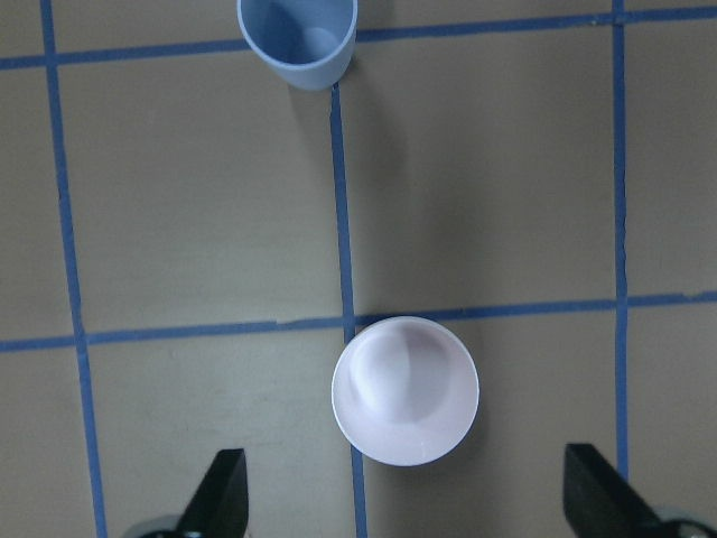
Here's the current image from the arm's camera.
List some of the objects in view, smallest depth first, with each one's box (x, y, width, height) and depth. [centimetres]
- blue cup: [238, 0, 119, 90], 43.3 cm
- white bowl: [332, 317, 147, 149], 46.1 cm

